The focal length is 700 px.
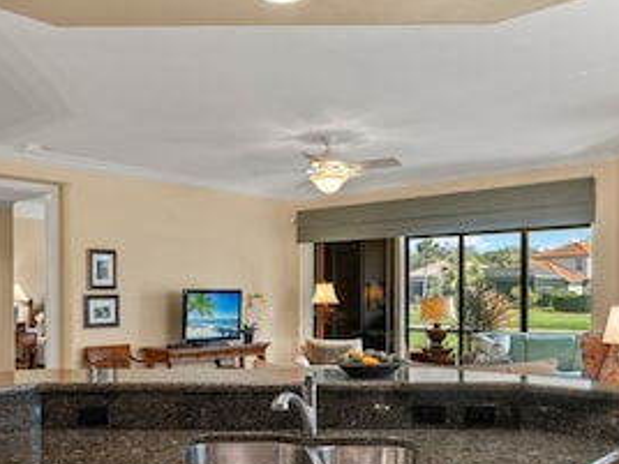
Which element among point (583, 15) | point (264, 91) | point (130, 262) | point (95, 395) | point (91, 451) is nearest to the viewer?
point (91, 451)

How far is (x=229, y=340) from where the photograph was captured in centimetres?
826

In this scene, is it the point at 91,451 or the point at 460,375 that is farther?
the point at 460,375

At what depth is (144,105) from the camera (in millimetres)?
4975

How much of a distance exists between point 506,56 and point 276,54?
1304mm

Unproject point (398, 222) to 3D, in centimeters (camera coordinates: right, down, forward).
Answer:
(104, -8, 876)

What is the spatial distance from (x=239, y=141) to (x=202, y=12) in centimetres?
360

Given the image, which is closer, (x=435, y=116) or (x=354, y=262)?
(x=435, y=116)

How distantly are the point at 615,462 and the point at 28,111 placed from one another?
430 cm

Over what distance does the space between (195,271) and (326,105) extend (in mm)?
3656

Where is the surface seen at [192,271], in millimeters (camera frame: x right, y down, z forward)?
(-1395, 478, 8174)

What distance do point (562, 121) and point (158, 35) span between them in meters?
3.41

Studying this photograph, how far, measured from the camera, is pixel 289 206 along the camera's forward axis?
31.4 ft

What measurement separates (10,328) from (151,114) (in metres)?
4.91

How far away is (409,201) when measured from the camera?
341 inches

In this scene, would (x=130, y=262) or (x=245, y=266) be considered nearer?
(x=130, y=262)

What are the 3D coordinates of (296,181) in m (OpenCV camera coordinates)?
(-0.18, -0.57, 8.39)

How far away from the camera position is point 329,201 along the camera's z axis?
367 inches

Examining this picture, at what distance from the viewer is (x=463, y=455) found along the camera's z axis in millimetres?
2193

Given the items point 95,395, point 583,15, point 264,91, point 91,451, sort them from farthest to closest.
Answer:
point 264,91
point 583,15
point 95,395
point 91,451

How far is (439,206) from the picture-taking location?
8.39m

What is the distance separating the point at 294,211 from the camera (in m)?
9.58

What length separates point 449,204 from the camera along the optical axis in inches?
327
